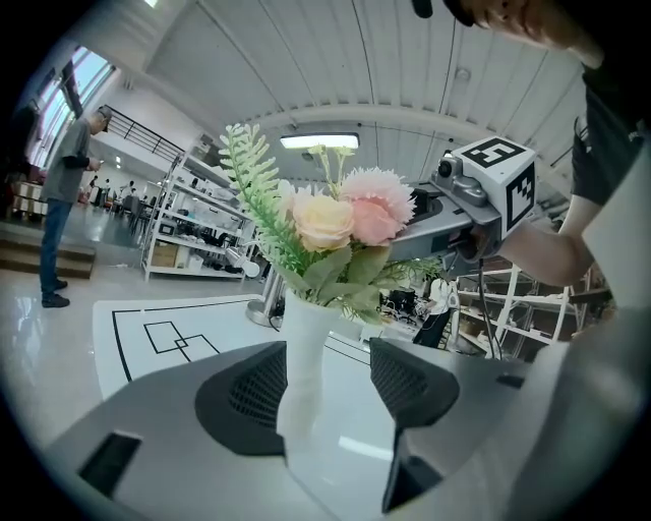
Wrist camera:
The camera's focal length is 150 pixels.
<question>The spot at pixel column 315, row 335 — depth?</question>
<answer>132 millimeters</answer>
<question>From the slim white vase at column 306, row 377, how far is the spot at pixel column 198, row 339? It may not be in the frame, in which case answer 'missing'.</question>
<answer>282 millimeters</answer>
